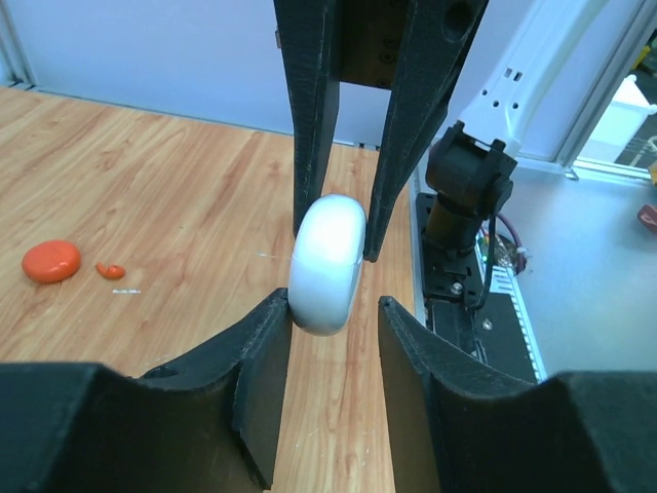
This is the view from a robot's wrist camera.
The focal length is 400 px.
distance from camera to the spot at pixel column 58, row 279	389 millimetres
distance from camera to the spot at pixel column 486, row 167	400 millimetres
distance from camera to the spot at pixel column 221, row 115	771 millimetres
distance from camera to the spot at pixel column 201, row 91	743 millimetres
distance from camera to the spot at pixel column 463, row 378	72 millimetres
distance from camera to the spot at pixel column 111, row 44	702 millimetres
